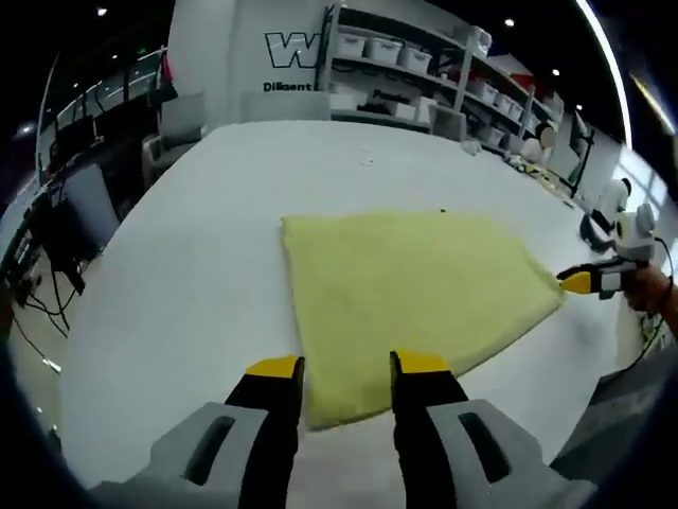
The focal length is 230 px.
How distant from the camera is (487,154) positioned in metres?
1.081

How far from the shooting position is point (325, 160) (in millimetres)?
447

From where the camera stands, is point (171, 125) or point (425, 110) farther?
point (425, 110)

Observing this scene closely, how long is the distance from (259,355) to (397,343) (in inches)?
4.10

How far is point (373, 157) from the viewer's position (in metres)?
0.504

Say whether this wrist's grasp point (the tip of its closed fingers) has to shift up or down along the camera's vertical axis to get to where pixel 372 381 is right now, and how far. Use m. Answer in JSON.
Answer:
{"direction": "down", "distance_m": 0.036}

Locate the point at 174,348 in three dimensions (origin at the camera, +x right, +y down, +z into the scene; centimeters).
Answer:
(-13.4, 7.4, 12.8)

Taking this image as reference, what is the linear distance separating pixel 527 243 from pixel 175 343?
51.6 centimetres

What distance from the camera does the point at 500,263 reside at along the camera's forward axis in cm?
24.7

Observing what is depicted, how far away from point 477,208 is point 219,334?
45.2 cm

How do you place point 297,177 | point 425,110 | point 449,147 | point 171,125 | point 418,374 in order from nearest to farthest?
point 418,374 → point 297,177 → point 449,147 → point 171,125 → point 425,110

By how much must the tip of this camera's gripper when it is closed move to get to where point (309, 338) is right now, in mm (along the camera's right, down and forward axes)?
(-22, 12, 31)

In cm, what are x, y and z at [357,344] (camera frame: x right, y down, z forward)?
(1.0, 6.6, 15.7)

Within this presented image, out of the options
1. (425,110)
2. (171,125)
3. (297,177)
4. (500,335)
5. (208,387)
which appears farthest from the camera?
(425,110)

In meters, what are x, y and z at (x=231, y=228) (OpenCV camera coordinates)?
(-0.134, -0.031, 0.244)

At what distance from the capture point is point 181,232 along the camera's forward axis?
0.747 feet

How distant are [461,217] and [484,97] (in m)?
2.976

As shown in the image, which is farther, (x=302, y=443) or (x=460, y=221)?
(x=460, y=221)

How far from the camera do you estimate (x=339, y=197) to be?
325mm

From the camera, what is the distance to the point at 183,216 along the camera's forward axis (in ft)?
0.829

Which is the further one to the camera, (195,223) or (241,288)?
(195,223)

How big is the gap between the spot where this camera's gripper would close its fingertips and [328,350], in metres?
0.033

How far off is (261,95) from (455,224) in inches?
40.11

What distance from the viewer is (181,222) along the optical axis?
24.3cm

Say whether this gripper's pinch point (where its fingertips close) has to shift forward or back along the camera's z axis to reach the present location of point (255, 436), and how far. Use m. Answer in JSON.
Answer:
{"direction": "back", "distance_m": 0.079}

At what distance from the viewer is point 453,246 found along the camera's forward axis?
0.847 ft

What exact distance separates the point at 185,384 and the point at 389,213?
29.6 cm
